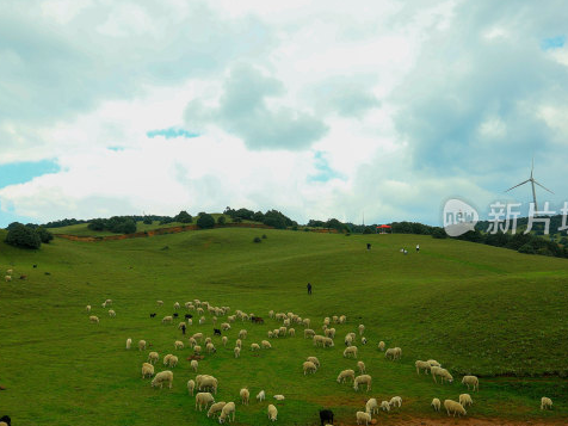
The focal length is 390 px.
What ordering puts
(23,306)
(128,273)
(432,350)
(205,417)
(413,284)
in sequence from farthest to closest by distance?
1. (128,273)
2. (413,284)
3. (23,306)
4. (432,350)
5. (205,417)

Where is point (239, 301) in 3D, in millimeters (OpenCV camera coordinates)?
(-6604, 12397, 52658)

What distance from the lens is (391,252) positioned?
7889 cm

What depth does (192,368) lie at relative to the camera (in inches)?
1022

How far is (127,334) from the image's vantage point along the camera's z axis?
33.9 meters

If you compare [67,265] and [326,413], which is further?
[67,265]

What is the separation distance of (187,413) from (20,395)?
9.18 metres

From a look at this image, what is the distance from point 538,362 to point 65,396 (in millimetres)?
29661

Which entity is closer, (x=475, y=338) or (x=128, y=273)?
(x=475, y=338)

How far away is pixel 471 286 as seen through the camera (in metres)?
43.2

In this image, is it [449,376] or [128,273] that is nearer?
[449,376]

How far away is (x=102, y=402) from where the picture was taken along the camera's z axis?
19.0 metres

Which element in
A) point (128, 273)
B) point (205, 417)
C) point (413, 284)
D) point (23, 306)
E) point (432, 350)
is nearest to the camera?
point (205, 417)

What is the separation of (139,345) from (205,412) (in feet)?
44.5

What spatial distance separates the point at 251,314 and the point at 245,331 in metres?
9.53

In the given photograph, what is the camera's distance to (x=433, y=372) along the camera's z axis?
26868 millimetres

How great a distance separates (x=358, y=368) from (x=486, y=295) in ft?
59.8

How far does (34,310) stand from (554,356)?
153 ft

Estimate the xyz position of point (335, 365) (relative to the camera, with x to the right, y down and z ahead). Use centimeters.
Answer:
(352, 1137, 2906)

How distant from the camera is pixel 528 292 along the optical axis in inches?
1522

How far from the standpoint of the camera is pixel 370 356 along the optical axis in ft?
105

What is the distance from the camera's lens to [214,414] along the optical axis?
18.9m

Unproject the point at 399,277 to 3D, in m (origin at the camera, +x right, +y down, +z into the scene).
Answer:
(16.82, 10.08, 61.81)
